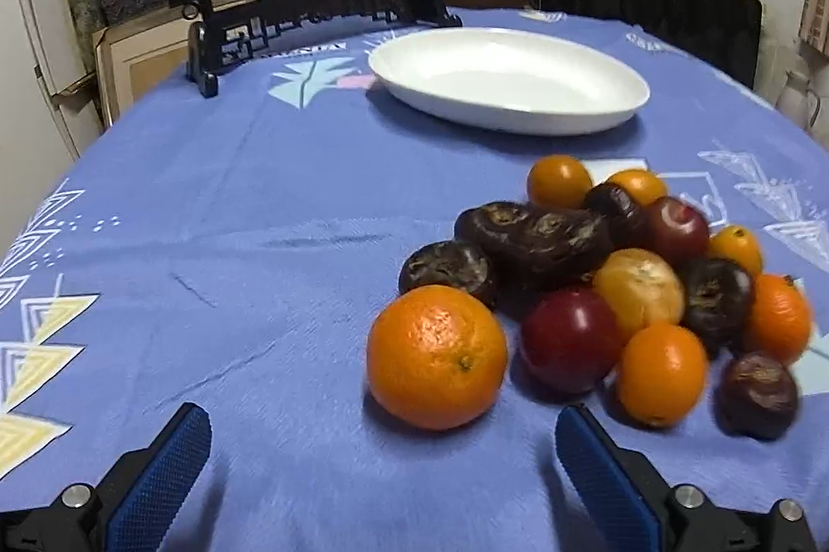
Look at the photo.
For the big orange, is its width over 1 in?
yes
Please report the distance between the lens and the white oval plate. Answer in a sentence.
I'd say 14.5 in.
The desk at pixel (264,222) and the white oval plate at pixel (507,79): distance? Tell me briefly.
About 11.4 in, straight-line.
